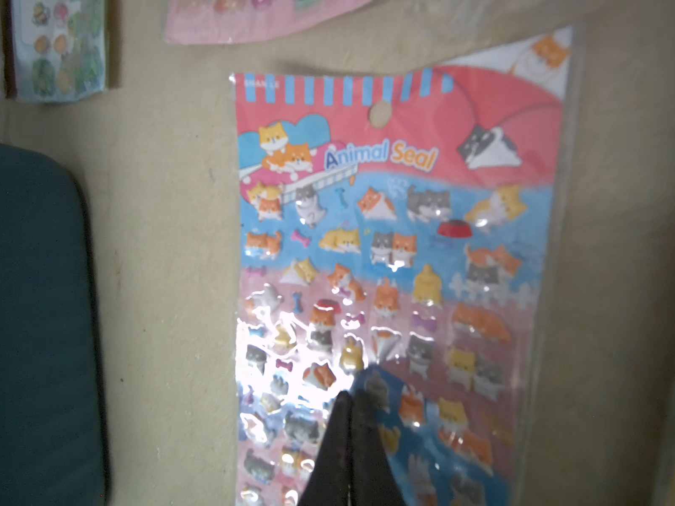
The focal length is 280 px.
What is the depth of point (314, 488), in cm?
6.0
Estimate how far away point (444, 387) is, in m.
0.085
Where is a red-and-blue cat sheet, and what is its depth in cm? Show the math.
Position in the image: (397, 220)
Opposite edges: (242, 268), (542, 267)
Size in the image = sqrt((542 - 242)**2 + (268 - 267)**2) = 300 px
True size ~ 9.7 cm
Depth = focal length * true size / size in the image = 280 * 9.7 / 300 = 9.1 cm
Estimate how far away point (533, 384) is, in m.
0.079
